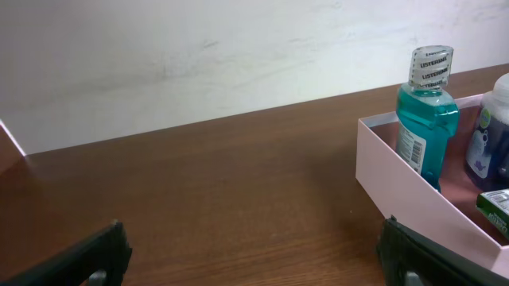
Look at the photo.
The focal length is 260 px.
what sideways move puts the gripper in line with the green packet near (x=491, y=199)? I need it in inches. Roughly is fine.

10 right

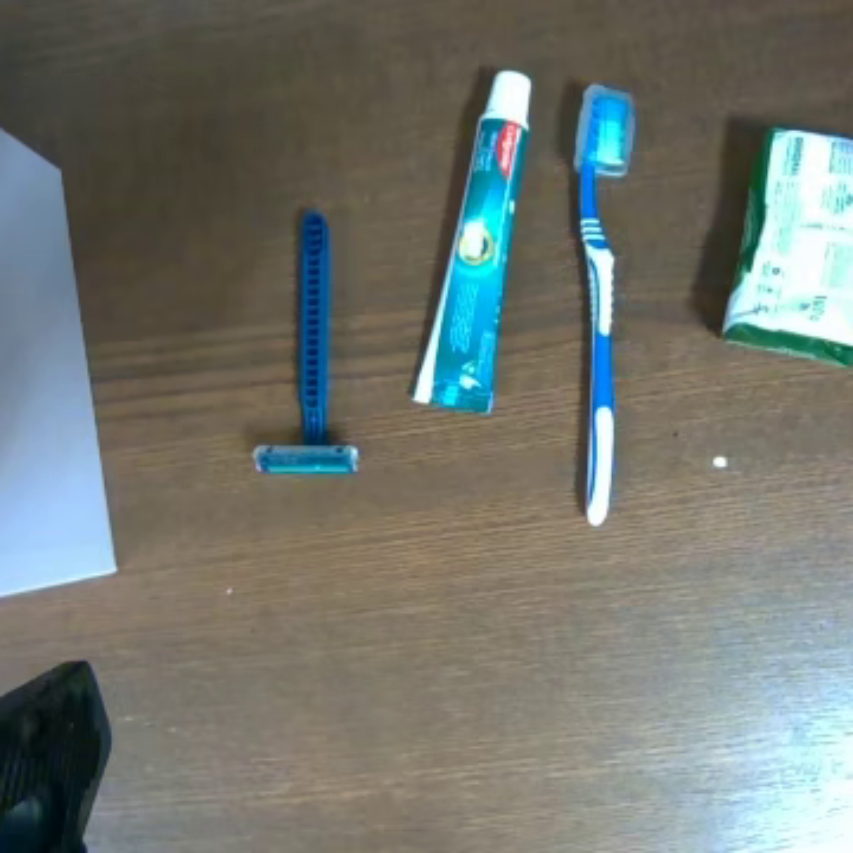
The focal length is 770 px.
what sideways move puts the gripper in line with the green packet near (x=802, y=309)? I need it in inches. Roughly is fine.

5 right

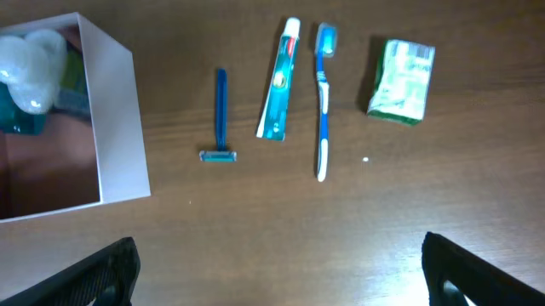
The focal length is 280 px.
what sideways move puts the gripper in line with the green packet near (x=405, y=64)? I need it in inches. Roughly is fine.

6 right

